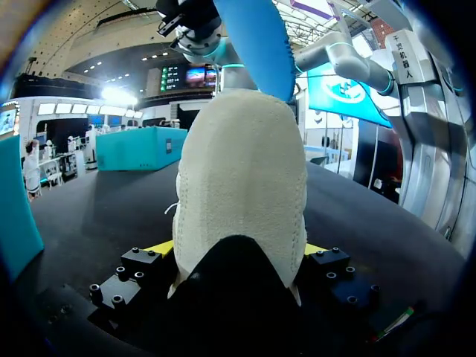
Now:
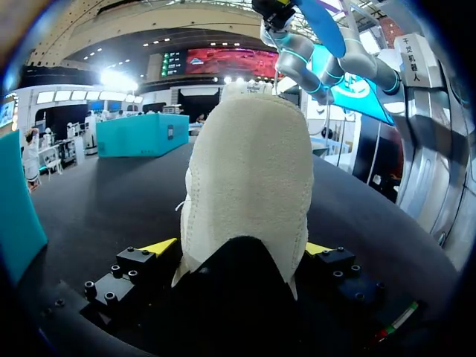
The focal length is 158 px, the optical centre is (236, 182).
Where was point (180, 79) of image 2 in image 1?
[179, 94]
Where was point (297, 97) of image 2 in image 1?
[295, 108]
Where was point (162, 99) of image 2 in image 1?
[161, 114]
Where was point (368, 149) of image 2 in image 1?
[367, 154]
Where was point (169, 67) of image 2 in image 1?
[168, 82]
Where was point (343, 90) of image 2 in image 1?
[338, 96]
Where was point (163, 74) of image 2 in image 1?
[162, 88]
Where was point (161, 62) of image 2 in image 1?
[159, 76]
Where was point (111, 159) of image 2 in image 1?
[111, 172]
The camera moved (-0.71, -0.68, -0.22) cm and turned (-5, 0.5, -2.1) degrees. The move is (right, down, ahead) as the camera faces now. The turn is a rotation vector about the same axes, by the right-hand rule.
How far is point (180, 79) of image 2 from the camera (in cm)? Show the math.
Match in image 1: (179, 94)
Lens distortion: too large to triangulate
Depth: about 491.2 cm
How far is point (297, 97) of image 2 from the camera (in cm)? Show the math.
Match in image 1: (295, 108)
Lens distortion: too large to triangulate
Depth: about 481.8 cm
